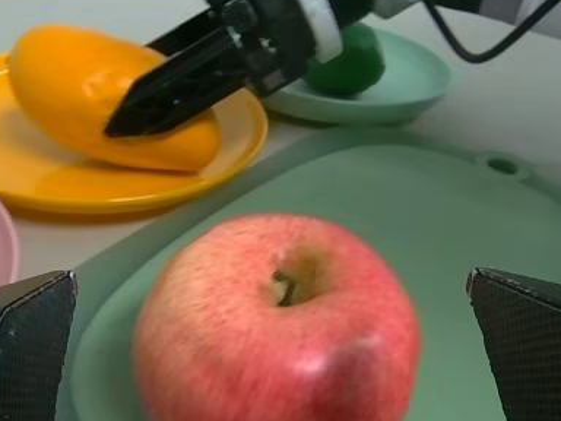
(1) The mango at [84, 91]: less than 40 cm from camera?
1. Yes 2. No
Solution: 1
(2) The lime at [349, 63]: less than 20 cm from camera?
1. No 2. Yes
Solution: 1
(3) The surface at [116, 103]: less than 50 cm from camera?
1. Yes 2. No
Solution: 1
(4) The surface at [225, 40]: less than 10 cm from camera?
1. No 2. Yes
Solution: 1
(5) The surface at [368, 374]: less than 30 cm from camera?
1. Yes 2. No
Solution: 1
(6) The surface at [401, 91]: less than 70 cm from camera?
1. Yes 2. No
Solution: 1
